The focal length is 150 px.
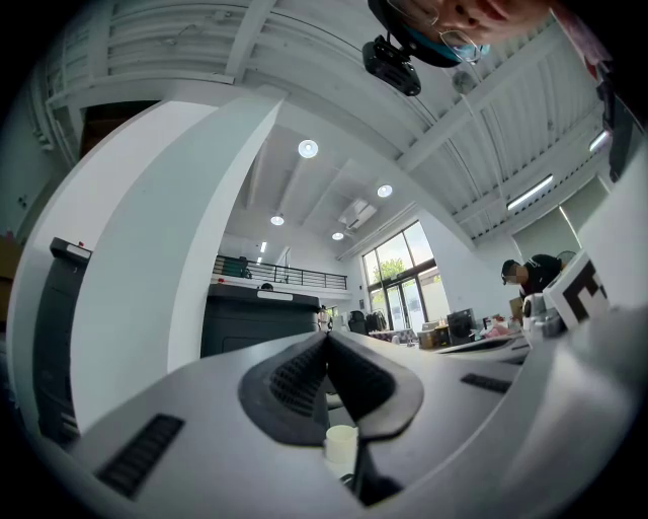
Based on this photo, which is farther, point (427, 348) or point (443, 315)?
point (443, 315)

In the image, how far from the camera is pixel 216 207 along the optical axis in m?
0.311

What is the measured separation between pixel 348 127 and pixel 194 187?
1438mm

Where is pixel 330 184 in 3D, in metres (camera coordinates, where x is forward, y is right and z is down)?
(4.711, 0.215, -2.389)

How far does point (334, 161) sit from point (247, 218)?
4028 millimetres

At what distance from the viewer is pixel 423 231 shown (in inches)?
182.49

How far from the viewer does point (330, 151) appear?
382.0 centimetres

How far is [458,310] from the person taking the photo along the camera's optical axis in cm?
349.0

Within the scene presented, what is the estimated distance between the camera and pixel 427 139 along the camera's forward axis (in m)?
1.154

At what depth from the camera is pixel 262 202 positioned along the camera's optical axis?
18.254ft

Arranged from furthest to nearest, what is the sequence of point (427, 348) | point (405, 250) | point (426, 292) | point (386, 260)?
point (386, 260) > point (405, 250) > point (426, 292) > point (427, 348)

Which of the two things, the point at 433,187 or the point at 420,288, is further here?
the point at 420,288

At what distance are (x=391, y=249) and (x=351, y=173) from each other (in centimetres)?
324.1

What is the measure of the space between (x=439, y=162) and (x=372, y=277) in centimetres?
529.1

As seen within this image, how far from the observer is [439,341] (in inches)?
130.19

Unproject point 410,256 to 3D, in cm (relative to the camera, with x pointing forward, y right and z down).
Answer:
(501.9, 308.3, -3.6)

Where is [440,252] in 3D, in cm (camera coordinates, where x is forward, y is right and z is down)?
(410.9, 366.2, -15.9)

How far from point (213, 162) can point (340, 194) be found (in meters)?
5.278

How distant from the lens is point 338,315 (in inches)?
270.20

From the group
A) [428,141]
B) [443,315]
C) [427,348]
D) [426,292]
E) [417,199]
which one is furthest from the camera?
[426,292]

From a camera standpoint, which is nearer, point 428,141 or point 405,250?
point 428,141

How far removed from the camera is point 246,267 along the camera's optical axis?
5616 mm

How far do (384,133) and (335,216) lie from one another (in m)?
4.924
